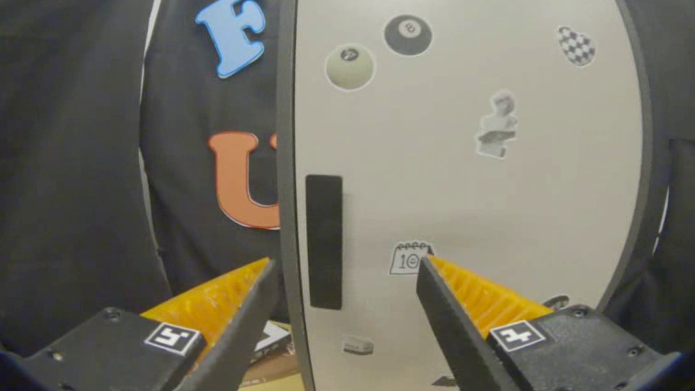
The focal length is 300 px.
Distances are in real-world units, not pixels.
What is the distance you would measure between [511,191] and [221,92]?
2.696ft

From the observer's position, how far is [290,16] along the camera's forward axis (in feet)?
0.794

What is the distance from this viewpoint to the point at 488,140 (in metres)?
0.233

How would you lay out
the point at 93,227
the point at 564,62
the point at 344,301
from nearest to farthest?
1. the point at 564,62
2. the point at 344,301
3. the point at 93,227

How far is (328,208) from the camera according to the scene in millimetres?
272

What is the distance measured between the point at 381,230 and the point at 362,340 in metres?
0.159

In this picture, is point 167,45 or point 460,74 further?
point 167,45

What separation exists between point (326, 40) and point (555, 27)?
0.229m

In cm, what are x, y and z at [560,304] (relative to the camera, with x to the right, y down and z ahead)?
(23.8, 15.4, 25.5)

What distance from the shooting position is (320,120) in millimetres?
258

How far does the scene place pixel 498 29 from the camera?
0.675 feet

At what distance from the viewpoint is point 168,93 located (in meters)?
0.782

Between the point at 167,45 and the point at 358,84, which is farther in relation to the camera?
the point at 167,45

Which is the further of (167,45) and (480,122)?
(167,45)

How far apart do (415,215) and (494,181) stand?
0.078m

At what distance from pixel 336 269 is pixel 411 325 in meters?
0.111

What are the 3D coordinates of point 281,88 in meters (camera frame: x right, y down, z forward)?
(-0.062, -0.113, 0.260)

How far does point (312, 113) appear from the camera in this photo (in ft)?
0.847

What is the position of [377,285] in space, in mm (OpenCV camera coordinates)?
(29, 103, 285)

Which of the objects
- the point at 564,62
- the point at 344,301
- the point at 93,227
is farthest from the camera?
the point at 93,227

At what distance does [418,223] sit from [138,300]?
3.263 ft

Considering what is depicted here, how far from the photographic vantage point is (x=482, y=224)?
0.826 feet

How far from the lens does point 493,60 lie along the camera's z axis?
0.704 feet
